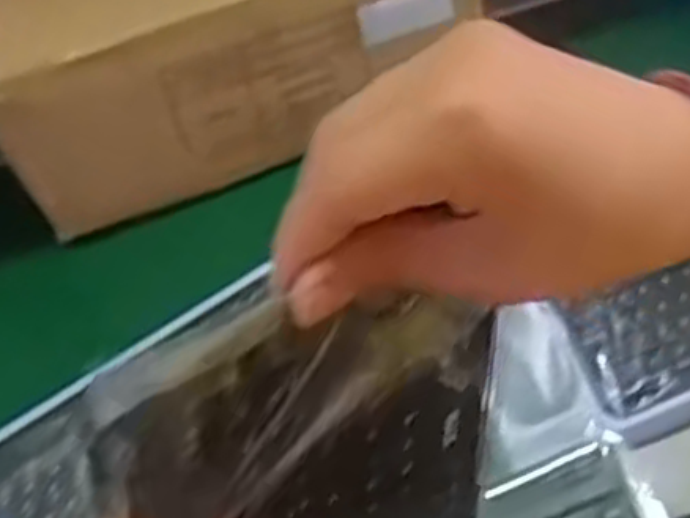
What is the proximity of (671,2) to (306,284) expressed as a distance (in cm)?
74.4

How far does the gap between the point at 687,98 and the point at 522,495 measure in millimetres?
345

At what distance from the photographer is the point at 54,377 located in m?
0.931

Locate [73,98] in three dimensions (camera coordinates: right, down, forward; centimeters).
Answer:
(-17.7, -10.9, 73.8)

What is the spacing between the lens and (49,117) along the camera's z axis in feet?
2.435

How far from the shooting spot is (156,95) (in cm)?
76.7

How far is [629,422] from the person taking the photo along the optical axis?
67.6cm

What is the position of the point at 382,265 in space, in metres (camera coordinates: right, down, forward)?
(0.010, 0.001, 0.277)

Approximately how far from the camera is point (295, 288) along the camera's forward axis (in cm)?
28.0

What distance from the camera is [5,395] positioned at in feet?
3.055

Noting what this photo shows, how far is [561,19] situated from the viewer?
0.969 metres

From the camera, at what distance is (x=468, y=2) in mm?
767

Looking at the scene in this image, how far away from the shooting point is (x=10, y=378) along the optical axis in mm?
931

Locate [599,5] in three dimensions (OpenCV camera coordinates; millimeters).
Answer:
(236, -236, 943)
